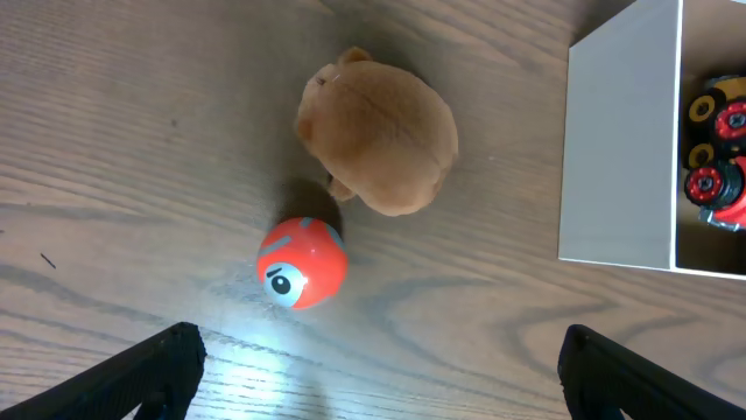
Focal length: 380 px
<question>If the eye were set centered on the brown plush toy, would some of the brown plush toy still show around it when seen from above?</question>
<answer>yes</answer>
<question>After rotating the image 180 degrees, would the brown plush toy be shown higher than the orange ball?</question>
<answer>no</answer>
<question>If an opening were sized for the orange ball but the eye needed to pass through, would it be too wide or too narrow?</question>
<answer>too wide</answer>
